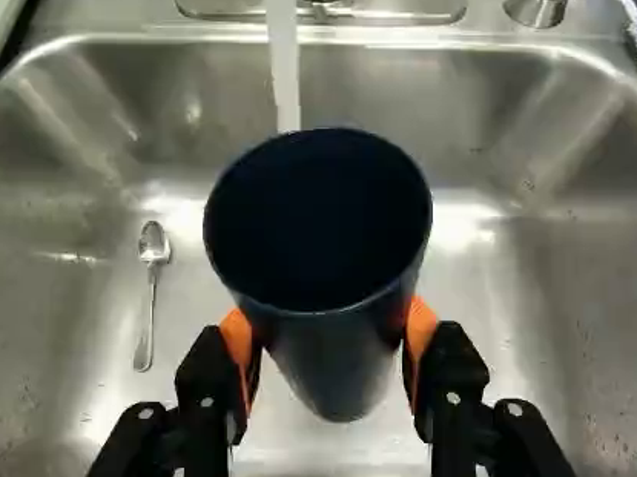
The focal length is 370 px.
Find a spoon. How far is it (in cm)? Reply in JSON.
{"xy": [154, 244], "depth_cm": 44.4}
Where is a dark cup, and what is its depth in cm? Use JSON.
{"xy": [318, 221], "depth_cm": 14.8}
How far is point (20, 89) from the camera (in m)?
0.302
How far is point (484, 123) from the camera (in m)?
0.389
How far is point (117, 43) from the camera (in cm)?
32.2
